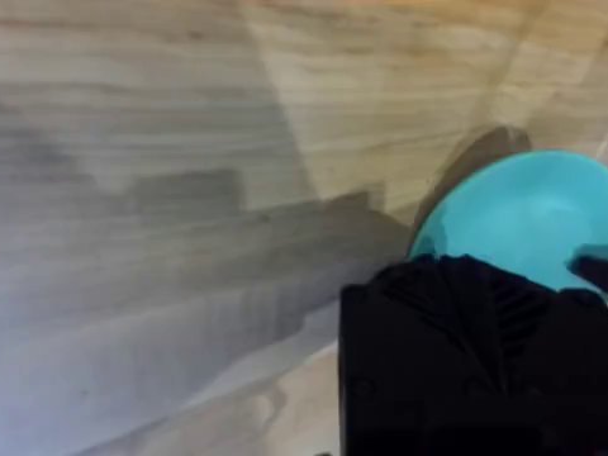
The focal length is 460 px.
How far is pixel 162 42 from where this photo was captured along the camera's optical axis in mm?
106

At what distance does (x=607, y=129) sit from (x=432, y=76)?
0.191 metres

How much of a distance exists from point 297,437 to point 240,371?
0.213 feet

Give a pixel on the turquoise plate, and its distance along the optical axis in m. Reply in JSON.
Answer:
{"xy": [536, 228], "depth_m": 0.191}

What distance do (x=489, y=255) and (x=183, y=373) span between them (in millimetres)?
129

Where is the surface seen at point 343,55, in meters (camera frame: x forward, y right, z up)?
(0.138, 0.012, 0.052)

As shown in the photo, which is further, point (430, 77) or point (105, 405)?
point (430, 77)

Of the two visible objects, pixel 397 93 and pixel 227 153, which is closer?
pixel 227 153

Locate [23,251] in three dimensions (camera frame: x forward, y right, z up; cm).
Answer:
(10.8, -6.3, -0.5)

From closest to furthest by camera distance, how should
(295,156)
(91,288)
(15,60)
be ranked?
1. (15,60)
2. (91,288)
3. (295,156)

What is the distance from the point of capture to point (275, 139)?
13.6cm

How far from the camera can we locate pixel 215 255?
0.461 ft

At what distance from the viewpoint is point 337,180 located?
6.23 inches

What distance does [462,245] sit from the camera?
0.616ft

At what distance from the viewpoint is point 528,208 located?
18.9cm

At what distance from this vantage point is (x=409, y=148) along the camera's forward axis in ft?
0.574

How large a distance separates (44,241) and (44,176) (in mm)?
16

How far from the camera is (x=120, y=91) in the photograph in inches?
4.16
